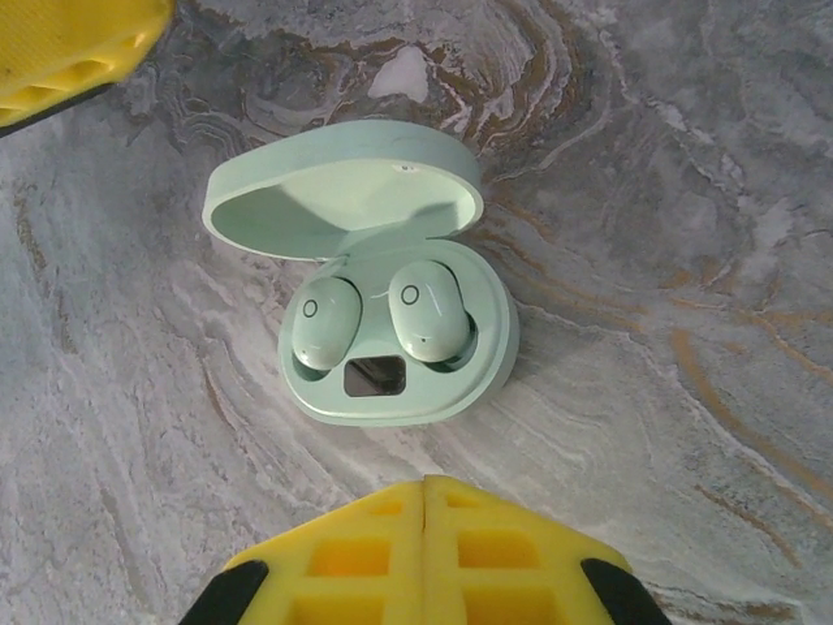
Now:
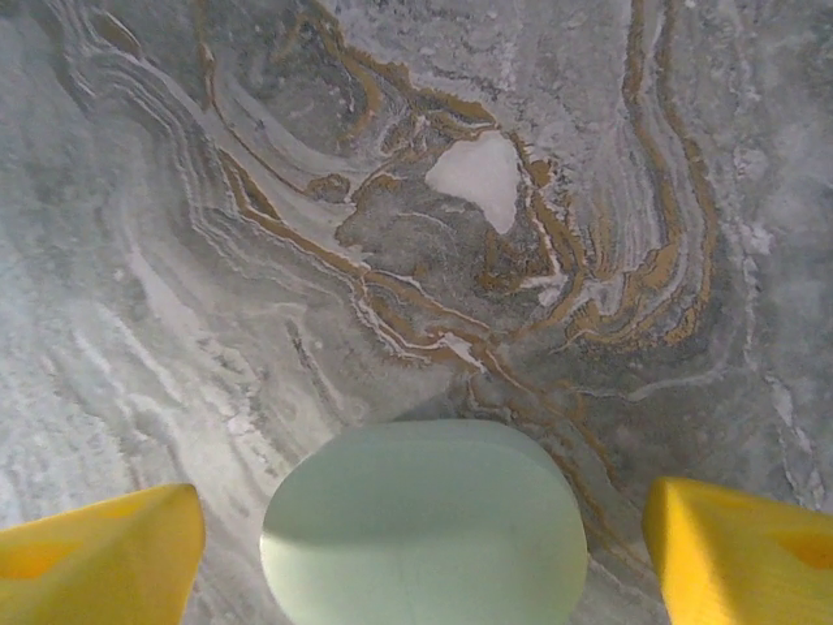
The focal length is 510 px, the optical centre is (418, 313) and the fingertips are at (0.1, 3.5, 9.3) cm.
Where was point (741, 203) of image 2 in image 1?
[583, 2]
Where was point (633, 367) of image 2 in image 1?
[536, 144]
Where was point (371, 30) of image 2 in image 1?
[327, 33]
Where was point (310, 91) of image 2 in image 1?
[296, 81]
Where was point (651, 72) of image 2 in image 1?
out of view
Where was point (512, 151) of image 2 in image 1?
[418, 52]
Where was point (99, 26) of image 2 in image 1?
[189, 106]
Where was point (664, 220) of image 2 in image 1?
[531, 39]
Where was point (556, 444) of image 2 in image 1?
[491, 227]
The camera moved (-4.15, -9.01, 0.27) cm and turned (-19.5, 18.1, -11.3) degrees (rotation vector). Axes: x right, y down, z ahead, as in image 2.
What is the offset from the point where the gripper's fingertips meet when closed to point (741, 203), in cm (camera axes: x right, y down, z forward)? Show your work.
Same point in image 1: (583, 2)
Lens distortion: small
Corrected for the turn = (583, 2) rotated by (19.5, -18.1, 11.3) degrees = (529, -230)
Parallax in y = -230 − 203 = -433 px
Pixels from centre = -230 − 313 = -543 px
Depth = (focal length × move down − pixels from centre × move ahead) / parallax = (510 × (-9.01) − (-543) × 0.27) / (-433) = (-4595.1 − (-146.61)) / (-433) = -4448.49 / (-433) = 10.3 cm
Right of the camera = (x − centre x) × depth / focal length = (741 − 418) × 10.3 / 510 = 6.5 cm
Down from the camera = (y − centre y) × depth / focal length = (203 − 313) × 10.3 / 510 = -2.2 cm
Offset = (right, down, depth) − fingertips = (6.5, -2.2, 10.3) − (0.1, 3.5, 9.3) = (6.4, -5.7, 1.0) cm
Between the fingers? no
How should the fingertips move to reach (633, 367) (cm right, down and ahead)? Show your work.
Same point in image 1: (536, 144)
Lens distortion: small
Corrected for the turn = (536, 144) rotated by (19.5, -18.1, 11.3) degrees = (433, -55)
Parallax in y = -55 − 367 = -422 px
Pixels from centre = -55 − 313 = -368 px
Depth = (focal length × move down − pixels from centre × move ahead) / parallax = (510 × (-9.01) − (-368) × 0.27) / (-422) = (-4595.1 − (-99.36)) / (-422) = -4495.74 / (-422) = 10.7 cm
Right of the camera = (x − centre x) × depth / focal length = (633 − 418) × 10.7 / 510 = 4.5 cm
Down from the camera = (y − centre y) × depth / focal length = (367 − 313) × 10.7 / 510 = 1.1 cm
Offset = (right, down, depth) − fingertips = (4.5, 1.1, 10.7) − (0.1, 3.5, 9.3) = (4.4, -2.4, 1.4) cm
Between the fingers? no
